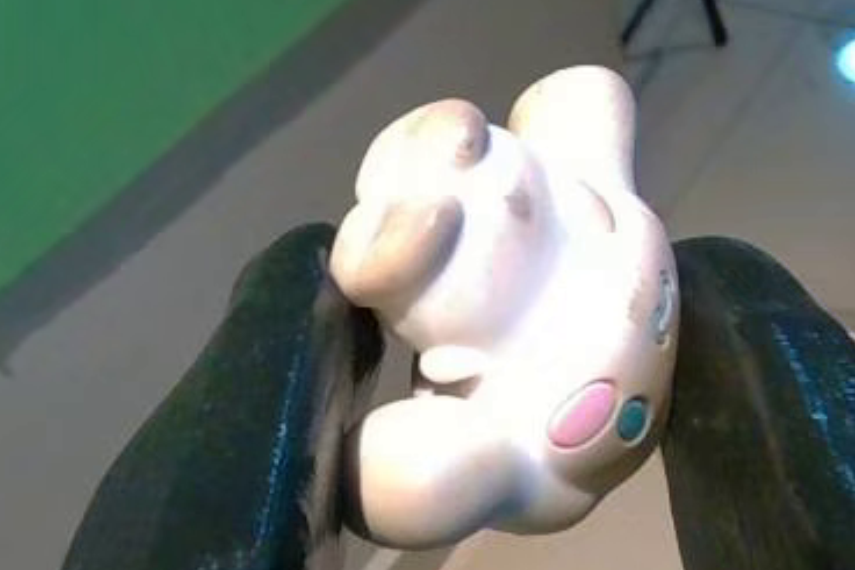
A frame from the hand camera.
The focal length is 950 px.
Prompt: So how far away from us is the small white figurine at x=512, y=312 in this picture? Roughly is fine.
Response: It's roughly 0.08 m from the lens.

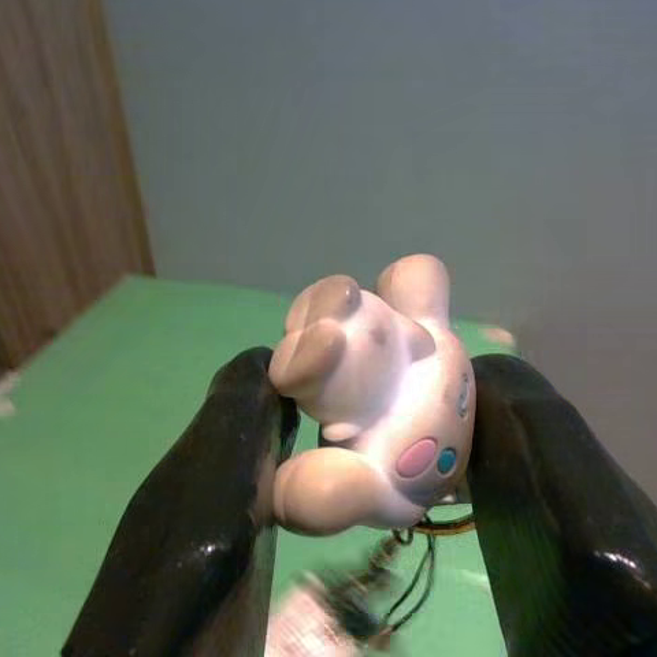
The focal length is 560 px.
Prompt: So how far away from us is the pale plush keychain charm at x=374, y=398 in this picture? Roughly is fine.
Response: It's roughly 0.08 m from the lens.

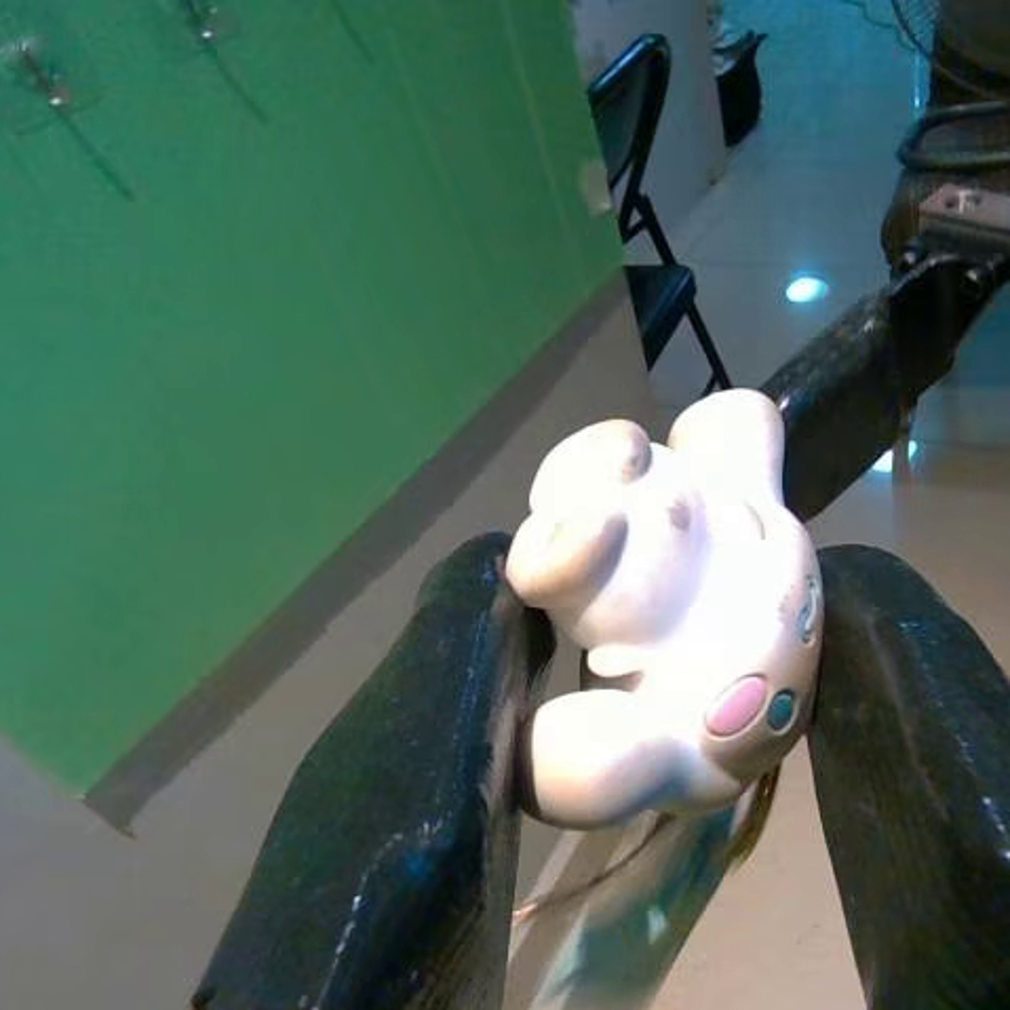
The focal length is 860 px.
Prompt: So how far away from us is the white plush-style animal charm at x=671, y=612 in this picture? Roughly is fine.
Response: It's roughly 0.08 m from the lens.

